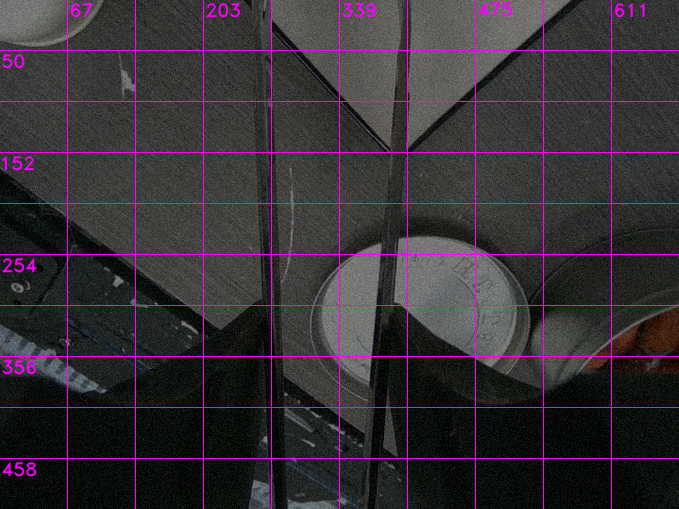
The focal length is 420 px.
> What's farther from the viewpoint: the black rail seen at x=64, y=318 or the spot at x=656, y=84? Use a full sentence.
Of the pair the black rail seen at x=64, y=318 and the spot at x=656, y=84, the one farther out is the black rail seen at x=64, y=318.
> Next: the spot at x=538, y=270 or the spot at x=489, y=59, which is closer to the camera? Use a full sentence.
In the comparison between the spot at x=538, y=270 and the spot at x=489, y=59, the closer to the camera is the spot at x=489, y=59.
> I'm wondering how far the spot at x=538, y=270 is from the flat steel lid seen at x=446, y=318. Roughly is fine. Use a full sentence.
In the real scene, the flat steel lid seen at x=446, y=318 and the spot at x=538, y=270 are separated by 64 millimeters, point to point.
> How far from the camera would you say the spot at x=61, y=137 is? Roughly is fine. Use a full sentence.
Along the camera's viewing axis, the spot at x=61, y=137 is 238 millimeters out.
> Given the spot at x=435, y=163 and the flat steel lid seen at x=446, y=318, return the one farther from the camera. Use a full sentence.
Between the flat steel lid seen at x=446, y=318 and the spot at x=435, y=163, the one that lies farther from the camera is the flat steel lid seen at x=446, y=318.
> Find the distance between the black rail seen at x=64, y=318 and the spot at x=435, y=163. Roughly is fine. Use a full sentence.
As the crow flies, the black rail seen at x=64, y=318 to the spot at x=435, y=163 is 278 millimeters.
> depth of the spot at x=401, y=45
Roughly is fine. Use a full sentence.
Along the camera's viewing axis, the spot at x=401, y=45 is 186 millimeters out.
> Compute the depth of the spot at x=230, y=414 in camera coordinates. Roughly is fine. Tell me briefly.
The depth of the spot at x=230, y=414 is 86 millimeters.
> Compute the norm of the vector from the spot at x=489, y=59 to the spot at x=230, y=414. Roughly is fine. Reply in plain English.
Straight-line distance, the spot at x=489, y=59 to the spot at x=230, y=414: 182 millimeters.
